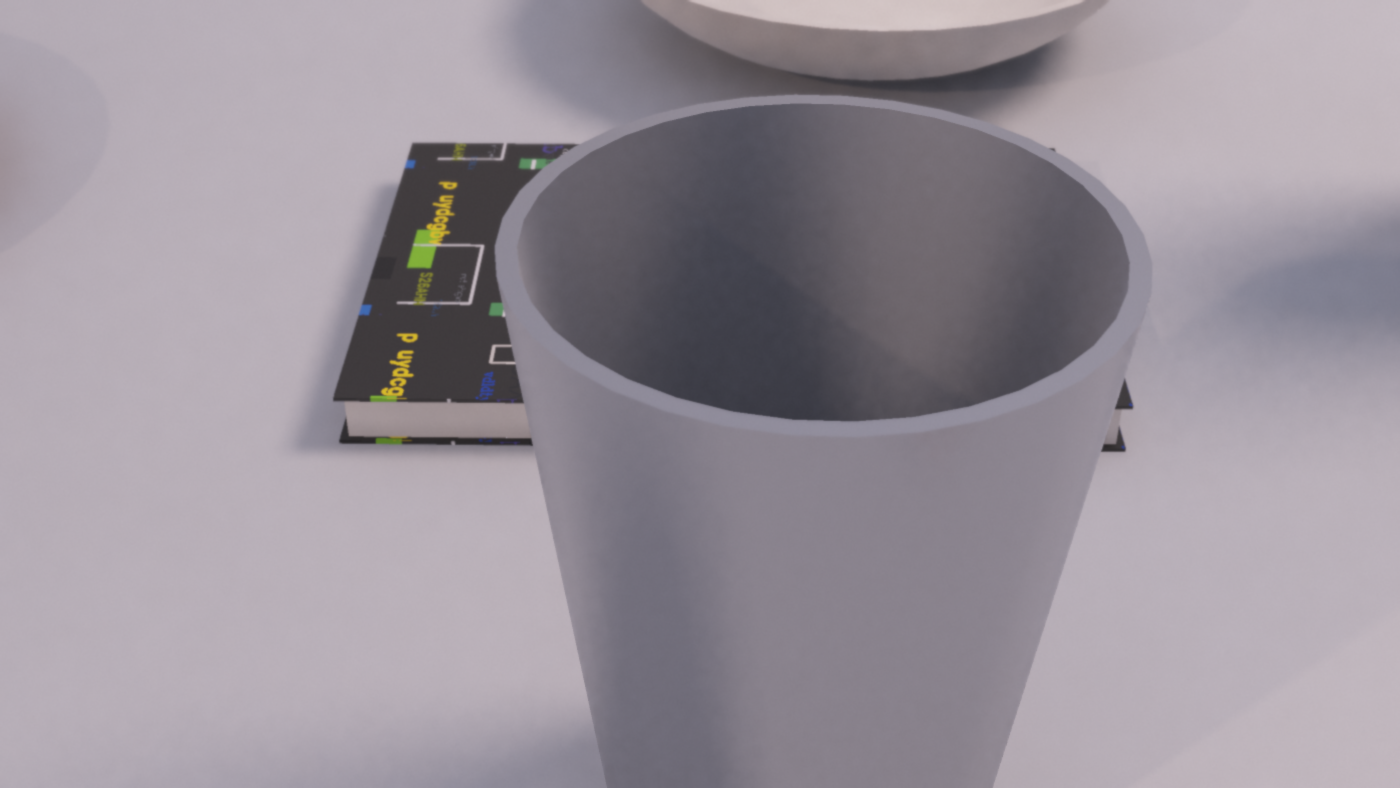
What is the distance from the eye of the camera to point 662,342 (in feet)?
0.946

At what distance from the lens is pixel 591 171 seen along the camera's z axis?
0.870 feet

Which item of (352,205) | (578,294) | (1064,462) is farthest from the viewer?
(352,205)

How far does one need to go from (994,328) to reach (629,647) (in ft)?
0.256

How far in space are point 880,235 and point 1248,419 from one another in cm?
15.4

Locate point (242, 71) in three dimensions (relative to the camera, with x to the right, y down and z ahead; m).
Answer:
(-0.140, -0.098, 0.547)

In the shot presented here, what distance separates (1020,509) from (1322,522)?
0.172m

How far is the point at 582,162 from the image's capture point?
0.263m

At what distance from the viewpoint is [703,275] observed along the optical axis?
0.942 ft

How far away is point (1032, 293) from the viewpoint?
0.271m

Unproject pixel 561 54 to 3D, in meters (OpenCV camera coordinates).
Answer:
(-0.043, -0.106, 0.557)

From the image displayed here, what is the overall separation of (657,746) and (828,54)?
0.282 m

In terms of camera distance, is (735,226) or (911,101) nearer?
(735,226)

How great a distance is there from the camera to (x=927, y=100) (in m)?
0.532

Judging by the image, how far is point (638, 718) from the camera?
0.260 meters

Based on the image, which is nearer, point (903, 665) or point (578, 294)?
point (903, 665)

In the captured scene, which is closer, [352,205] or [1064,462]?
[1064,462]

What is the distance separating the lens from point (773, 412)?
30.3 cm

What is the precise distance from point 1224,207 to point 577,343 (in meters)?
0.266

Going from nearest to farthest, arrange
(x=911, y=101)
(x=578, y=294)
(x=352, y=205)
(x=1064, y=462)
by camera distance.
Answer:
(x=1064, y=462) < (x=578, y=294) < (x=352, y=205) < (x=911, y=101)

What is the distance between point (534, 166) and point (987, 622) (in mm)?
263

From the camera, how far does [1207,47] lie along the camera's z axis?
0.562 metres

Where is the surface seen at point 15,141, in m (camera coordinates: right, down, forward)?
(-0.195, -0.072, 0.510)
